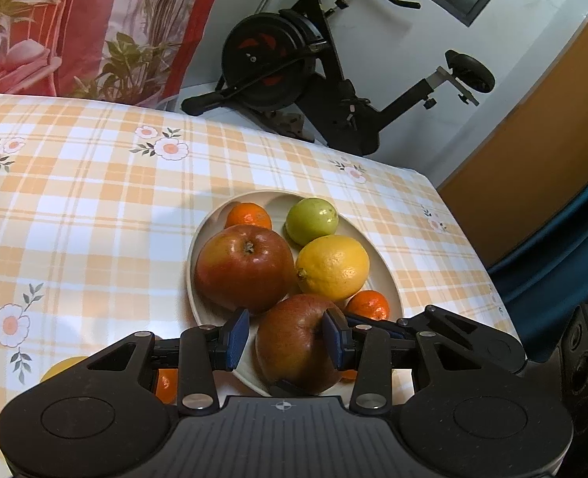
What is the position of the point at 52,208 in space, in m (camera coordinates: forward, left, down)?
(0.177, 0.194, -0.026)

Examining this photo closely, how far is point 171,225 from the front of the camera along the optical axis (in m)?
0.229

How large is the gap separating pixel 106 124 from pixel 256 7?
1.369 meters

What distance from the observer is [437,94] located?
110.7 cm

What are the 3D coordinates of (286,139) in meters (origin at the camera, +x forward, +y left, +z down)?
(0.406, 0.010, -0.142)

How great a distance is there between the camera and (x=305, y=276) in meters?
0.214

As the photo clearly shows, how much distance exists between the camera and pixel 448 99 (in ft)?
3.583

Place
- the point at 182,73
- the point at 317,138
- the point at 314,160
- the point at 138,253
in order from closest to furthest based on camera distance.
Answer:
the point at 138,253 < the point at 314,160 < the point at 182,73 < the point at 317,138

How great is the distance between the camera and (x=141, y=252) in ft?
0.660

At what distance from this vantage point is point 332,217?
25.7 centimetres

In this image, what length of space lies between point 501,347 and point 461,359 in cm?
11.9

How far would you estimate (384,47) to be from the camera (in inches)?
43.37

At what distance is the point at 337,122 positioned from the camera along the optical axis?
3.767 feet

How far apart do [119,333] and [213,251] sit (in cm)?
8.5

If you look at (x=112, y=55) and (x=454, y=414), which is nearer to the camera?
(x=454, y=414)

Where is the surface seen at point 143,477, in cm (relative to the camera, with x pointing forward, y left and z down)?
(3.3, 2.5, 4.1)

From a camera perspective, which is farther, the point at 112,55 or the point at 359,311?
the point at 112,55

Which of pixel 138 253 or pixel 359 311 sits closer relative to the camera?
pixel 138 253

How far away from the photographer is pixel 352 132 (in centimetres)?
113.6

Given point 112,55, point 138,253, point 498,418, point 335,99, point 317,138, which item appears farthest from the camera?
point 317,138

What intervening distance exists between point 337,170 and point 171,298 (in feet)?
0.988

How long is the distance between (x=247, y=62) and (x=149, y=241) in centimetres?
122.4

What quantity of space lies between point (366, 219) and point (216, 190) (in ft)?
0.631
